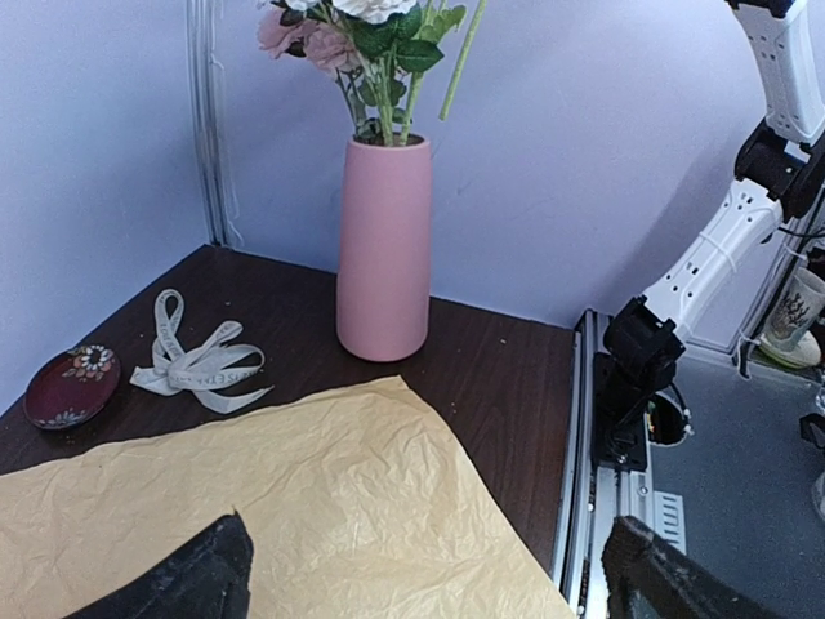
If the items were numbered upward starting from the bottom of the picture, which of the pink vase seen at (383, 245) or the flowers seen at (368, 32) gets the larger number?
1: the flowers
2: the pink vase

1: the flowers

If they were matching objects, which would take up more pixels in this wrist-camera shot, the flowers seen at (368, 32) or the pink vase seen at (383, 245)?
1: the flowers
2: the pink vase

1: the flowers

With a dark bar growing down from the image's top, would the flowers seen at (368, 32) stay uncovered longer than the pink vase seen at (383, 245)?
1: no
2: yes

1: no

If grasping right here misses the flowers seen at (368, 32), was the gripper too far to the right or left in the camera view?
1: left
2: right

2: right

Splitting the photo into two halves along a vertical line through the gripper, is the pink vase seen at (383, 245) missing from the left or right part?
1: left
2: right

2: right

